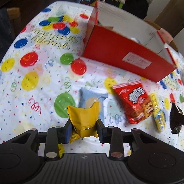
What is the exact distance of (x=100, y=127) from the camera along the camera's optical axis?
120mm

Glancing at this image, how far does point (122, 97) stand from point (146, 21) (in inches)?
33.59

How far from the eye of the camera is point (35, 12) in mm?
1470

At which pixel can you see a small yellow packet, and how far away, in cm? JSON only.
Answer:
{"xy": [157, 114], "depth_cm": 28.8}

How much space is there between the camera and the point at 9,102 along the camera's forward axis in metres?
0.183

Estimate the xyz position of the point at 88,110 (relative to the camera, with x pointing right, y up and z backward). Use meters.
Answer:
(-0.004, -0.024, -0.145)

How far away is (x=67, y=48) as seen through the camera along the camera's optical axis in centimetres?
29.0

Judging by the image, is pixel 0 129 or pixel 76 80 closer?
pixel 0 129

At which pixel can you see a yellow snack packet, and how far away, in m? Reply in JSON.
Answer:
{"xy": [83, 117], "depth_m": 0.139}

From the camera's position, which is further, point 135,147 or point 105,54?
point 105,54

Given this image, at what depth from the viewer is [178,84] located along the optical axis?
441mm

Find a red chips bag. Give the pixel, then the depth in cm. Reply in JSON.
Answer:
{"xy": [136, 103], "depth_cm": 24.6}

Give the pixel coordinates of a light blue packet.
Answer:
[91,100]

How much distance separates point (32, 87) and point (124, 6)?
2029 millimetres

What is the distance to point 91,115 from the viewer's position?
14.4 centimetres

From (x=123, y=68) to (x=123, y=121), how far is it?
0.503 feet

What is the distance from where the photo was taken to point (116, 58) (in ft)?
0.927

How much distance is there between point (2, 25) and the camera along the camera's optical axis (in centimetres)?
28.9

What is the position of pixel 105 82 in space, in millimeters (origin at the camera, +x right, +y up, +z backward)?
(34, 23, -280)

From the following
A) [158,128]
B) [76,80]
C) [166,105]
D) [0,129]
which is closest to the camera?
[0,129]

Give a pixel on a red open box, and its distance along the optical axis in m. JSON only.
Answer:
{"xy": [128, 56], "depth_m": 0.267}

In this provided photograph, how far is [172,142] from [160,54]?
1.061 feet
